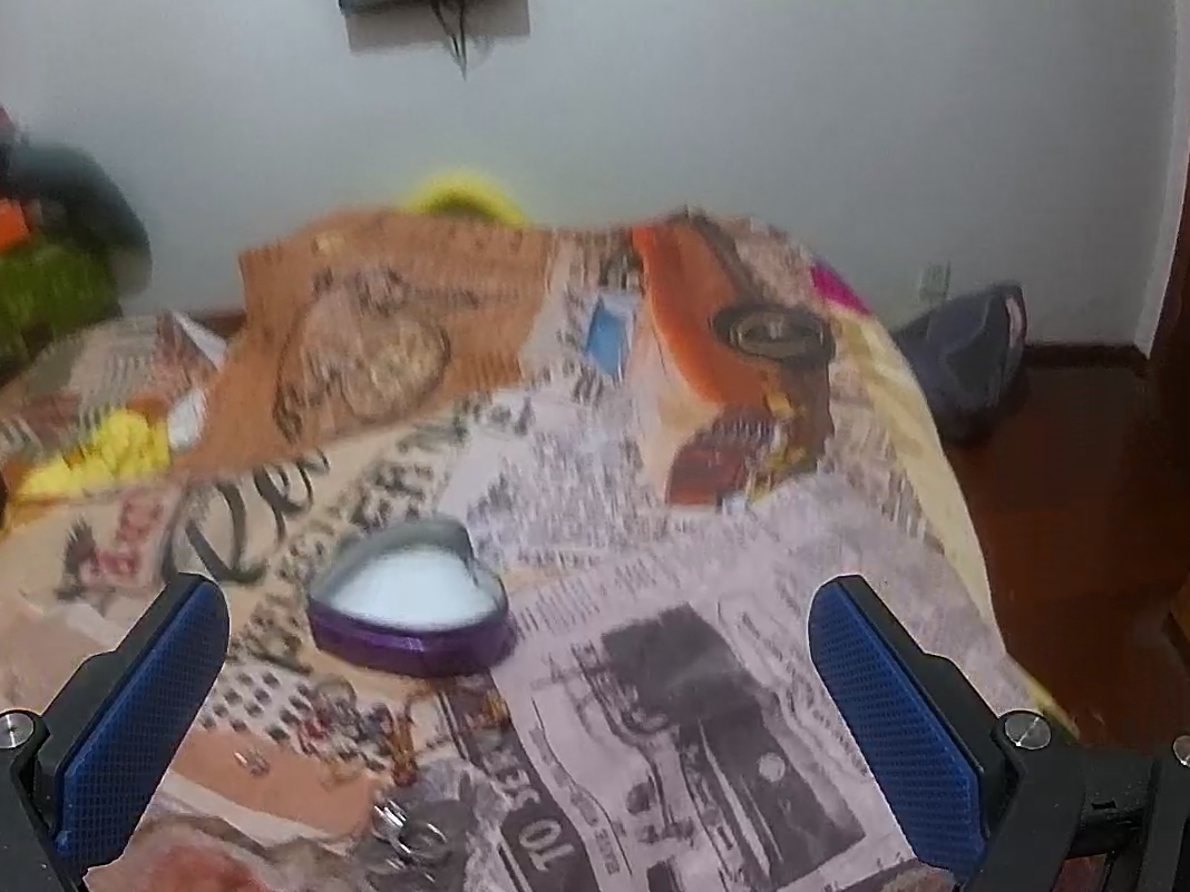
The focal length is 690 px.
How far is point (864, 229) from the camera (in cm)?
150.5
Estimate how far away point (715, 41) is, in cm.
133.2
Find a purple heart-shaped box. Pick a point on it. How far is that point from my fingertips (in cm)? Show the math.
Where the fingertips would meet: at (516, 581), depth ≈ 12.9 cm
Purple heart-shaped box: at (413, 608), depth ≈ 33.3 cm
Forward = object depth - fingertip depth = 33.3 - 12.9 = 20.4 cm
Right of the fingertips ≈ -5.0 cm
Down from the fingertips ≈ 7.3 cm
Straight-line distance = √(forward² + right² + down²) = √(20.4² + (-5.0)² + 7.3²) = 22.2 cm
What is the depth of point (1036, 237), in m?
1.427
